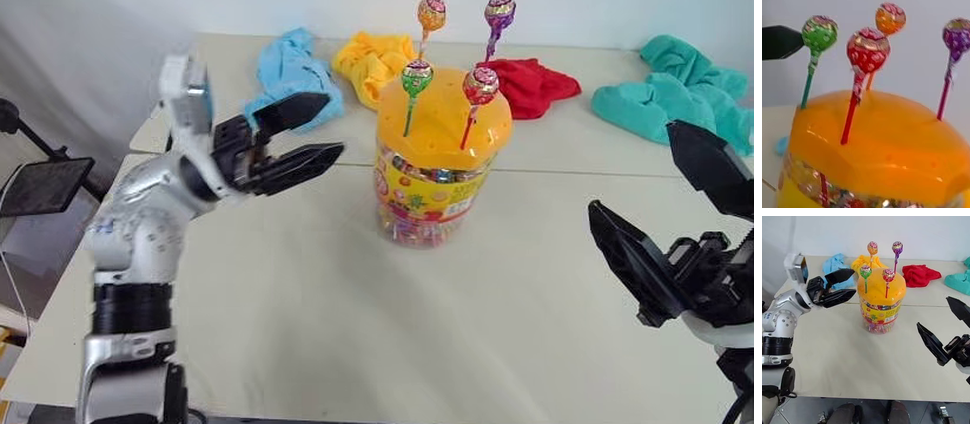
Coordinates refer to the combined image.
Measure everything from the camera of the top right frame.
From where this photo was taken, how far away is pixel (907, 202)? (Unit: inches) 9.2 in.
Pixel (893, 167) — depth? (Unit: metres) 0.230 m.
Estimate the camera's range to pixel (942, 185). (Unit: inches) 9.2 in.
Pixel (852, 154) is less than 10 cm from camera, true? No.
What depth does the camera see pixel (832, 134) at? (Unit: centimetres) 24.9 cm.
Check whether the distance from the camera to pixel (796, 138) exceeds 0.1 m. Yes.
